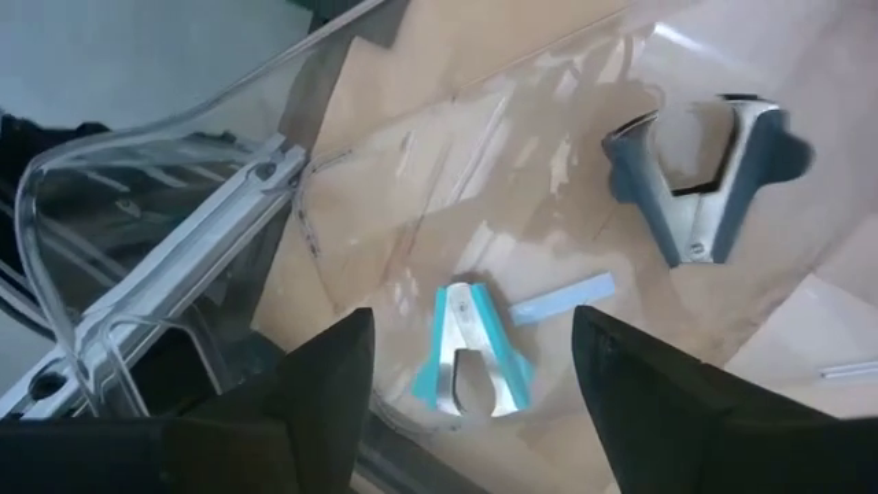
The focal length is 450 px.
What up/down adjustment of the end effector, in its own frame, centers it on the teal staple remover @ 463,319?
0.037 m down
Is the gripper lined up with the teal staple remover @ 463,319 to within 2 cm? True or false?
false
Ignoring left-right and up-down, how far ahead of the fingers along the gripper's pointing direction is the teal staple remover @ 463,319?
about 0.069 m
